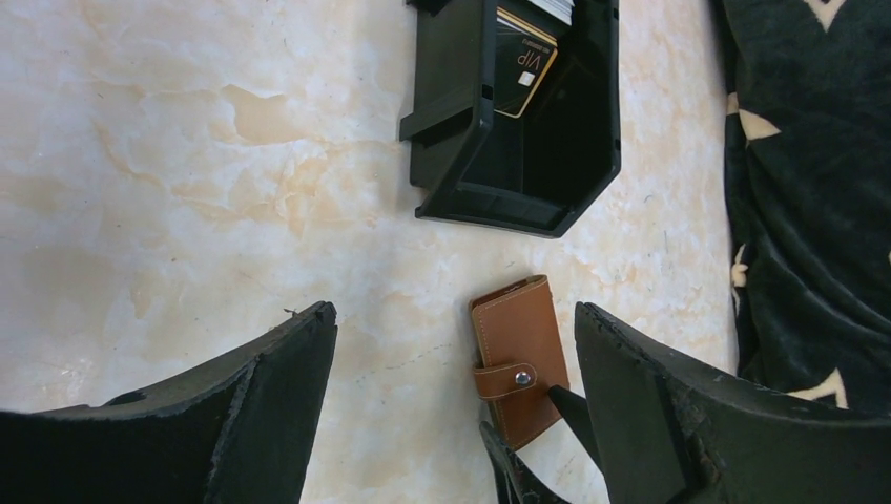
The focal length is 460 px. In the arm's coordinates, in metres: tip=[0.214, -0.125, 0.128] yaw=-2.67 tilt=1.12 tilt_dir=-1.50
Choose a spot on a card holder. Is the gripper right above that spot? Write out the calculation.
Card holder: pixel (521, 370)
Going straight down, the gripper lands at: (314, 307)
Offset right in the picture ≈ 0.128 m
Offset up in the picture ≈ -0.041 m
Picture right, in the arm's axes = (cos(yaw), sin(yaw)) = (cos(-2.67), sin(-2.67)) = (-0.891, -0.454)
Picture up, in the arm's axes = (-sin(yaw), cos(yaw)) = (0.454, -0.891)
Move = offset right · picture right + offset up · picture up = 0.128 · (-0.891, -0.454) + (-0.041) · (0.454, -0.891) = (-0.133, -0.022) m
New position = tip + move = (0.214, -0.125) + (-0.133, -0.022) = (0.081, -0.147) m
Distance to move = √((-0.133)² + (-0.022)²) = 0.135 m
Lined up (within 0.02 m)? 0.135 ≥ 0.02, so no
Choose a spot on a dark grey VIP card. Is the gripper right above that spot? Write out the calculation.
Dark grey VIP card: pixel (524, 51)
Going straight down, the gripper lands at: (314, 307)
Offset right in the picture ≈ 0.119 m
Offset up in the picture ≈ 0.168 m
Picture right, in the arm's axes = (cos(yaw), sin(yaw)) = (cos(-2.67), sin(-2.67)) = (-0.891, -0.454)
Picture up, in the arm's axes = (-sin(yaw), cos(yaw)) = (0.454, -0.891)
Move = offset right · picture right + offset up · picture up = 0.119 · (-0.891, -0.454) + 0.168 · (0.454, -0.891) = (-0.030, -0.204) m
New position = tip + move = (0.214, -0.125) + (-0.030, -0.204) = (0.184, -0.329) m
Distance to move = √((-0.030)² + (-0.204)²) = 0.206 m
Lined up (within 0.02 m)? 0.206 ≥ 0.02, so no
